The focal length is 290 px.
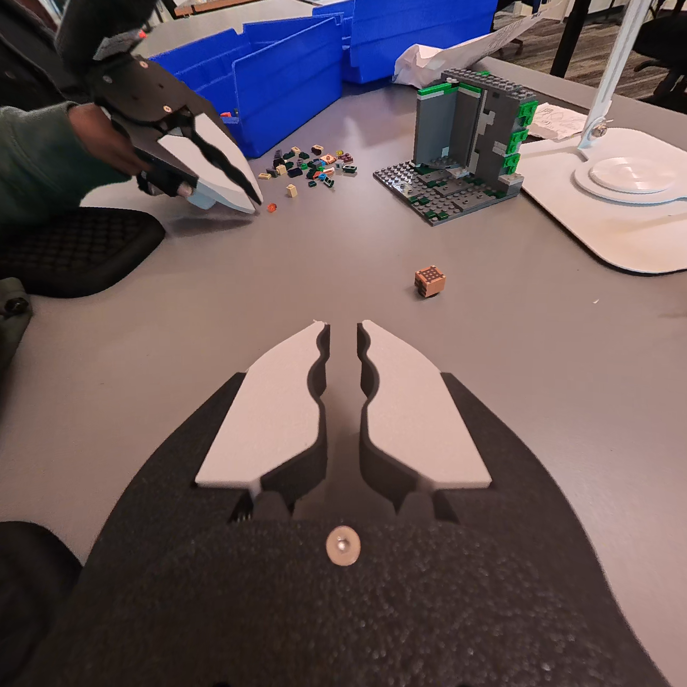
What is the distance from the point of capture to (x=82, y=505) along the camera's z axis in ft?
0.521

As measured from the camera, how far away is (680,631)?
0.107 meters

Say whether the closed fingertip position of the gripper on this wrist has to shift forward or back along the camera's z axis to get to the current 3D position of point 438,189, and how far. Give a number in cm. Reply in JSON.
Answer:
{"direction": "forward", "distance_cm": 15.2}

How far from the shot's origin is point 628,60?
2.491 metres

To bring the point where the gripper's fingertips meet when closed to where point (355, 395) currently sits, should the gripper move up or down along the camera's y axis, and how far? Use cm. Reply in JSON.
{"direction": "down", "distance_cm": 4.1}

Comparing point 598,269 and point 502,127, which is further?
point 502,127

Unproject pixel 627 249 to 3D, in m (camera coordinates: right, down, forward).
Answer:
(0.215, -0.071, 0.218)

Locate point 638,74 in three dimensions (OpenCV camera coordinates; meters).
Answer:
(2.350, -2.139, 2.293)

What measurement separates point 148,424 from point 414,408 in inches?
7.06

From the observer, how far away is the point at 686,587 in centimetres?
11.3

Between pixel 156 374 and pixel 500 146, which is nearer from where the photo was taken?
pixel 156 374

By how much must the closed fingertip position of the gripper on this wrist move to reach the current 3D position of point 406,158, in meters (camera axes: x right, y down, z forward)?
(0.078, -0.223, 0.216)

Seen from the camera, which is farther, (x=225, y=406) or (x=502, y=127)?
(x=502, y=127)

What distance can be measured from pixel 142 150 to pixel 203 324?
0.521ft

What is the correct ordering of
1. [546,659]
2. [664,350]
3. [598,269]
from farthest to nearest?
[598,269]
[664,350]
[546,659]

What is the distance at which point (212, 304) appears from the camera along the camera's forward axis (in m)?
0.244

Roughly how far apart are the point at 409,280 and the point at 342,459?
0.483 feet

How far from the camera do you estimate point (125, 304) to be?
0.843ft

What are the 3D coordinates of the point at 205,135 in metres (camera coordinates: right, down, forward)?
(-0.133, -0.200, 0.278)

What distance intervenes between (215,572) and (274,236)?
29.1cm

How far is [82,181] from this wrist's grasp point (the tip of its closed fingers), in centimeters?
35.5

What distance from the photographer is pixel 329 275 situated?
248 mm

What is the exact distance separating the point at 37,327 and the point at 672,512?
440 millimetres

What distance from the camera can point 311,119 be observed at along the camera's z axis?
1.601 feet

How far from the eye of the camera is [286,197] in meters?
0.338

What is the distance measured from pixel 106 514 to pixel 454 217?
335 mm

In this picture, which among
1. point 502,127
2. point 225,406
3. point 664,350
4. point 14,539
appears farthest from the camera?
point 502,127
